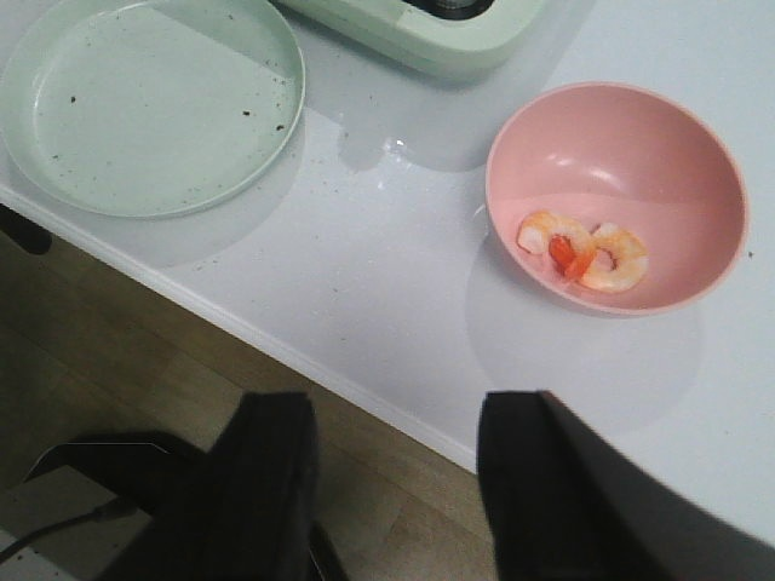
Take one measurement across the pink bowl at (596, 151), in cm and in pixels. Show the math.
Real span ≈ 13.3 cm
Opposite edges: (490, 156), (743, 240)
Apparent span = √((743 − 490)² + (240 − 156)²) = 267 px
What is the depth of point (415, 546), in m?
1.031
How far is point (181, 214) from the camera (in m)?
0.348
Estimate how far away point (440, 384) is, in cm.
33.3
